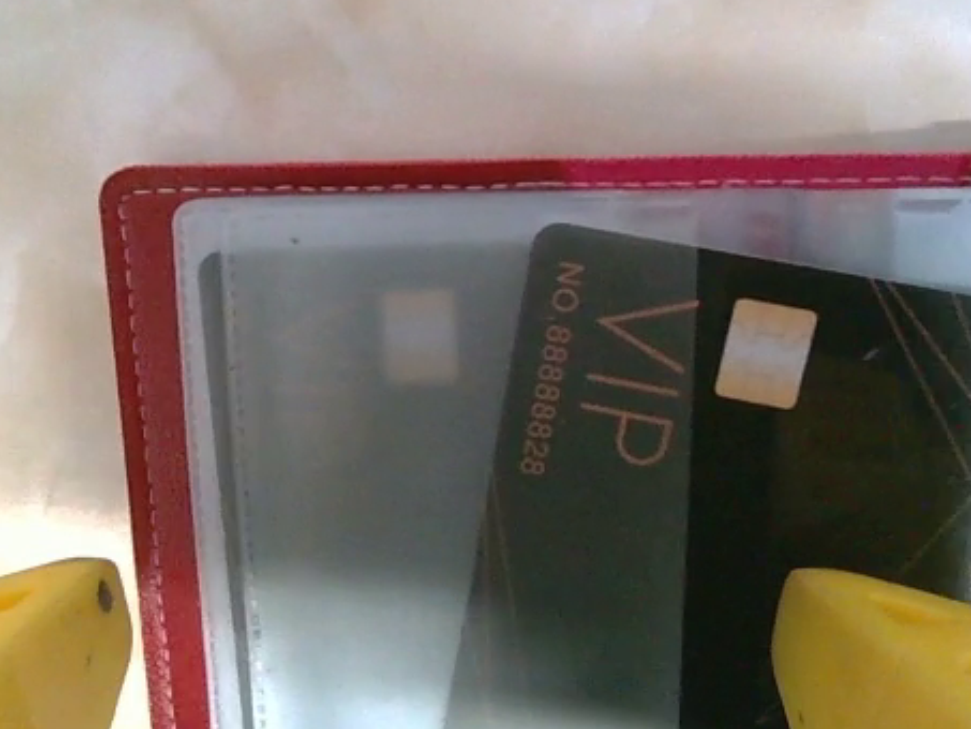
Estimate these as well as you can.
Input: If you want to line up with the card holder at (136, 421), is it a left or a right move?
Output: left
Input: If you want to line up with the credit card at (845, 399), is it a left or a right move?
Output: right
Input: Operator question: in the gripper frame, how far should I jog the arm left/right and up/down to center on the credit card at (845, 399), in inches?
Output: right: 1.6 inches, then up: 0.9 inches
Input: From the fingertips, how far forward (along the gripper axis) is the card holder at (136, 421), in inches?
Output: 1.0 inches
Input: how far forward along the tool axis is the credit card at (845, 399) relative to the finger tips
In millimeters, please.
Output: 7 millimeters
